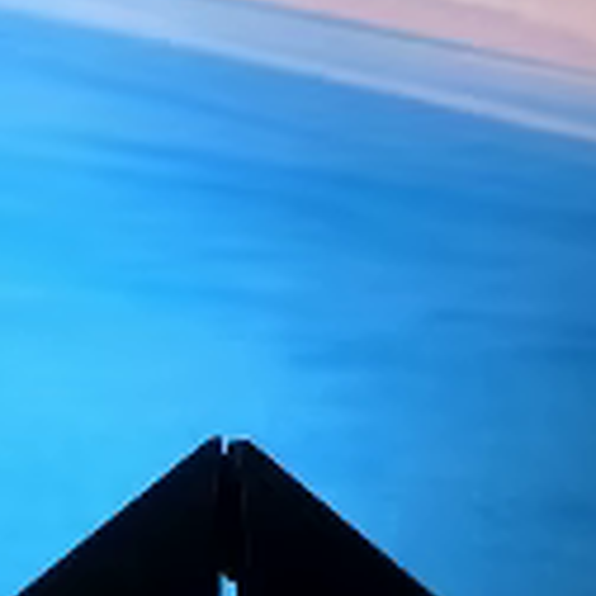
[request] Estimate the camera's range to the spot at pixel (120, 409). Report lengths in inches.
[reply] Approximately 19.7 in.
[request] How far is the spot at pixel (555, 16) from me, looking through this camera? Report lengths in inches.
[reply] The spot at pixel (555, 16) sits about 23.1 in away.
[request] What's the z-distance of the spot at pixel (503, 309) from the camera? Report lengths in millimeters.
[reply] 563 mm.
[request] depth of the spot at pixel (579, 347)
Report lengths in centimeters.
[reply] That's 57.3 cm.
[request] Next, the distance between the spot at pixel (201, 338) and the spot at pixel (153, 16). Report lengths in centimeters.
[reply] That's roughly 15.1 cm.
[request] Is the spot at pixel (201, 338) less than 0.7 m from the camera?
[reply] yes
